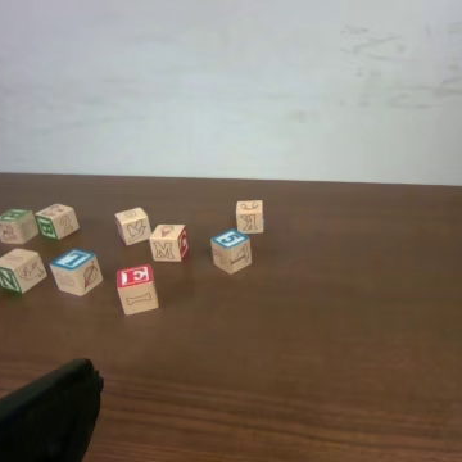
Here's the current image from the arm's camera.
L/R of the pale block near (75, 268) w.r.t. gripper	Left
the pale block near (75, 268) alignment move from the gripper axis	Left by 20.7 centimetres, down by 12.2 centimetres
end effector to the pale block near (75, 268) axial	26.3 centimetres
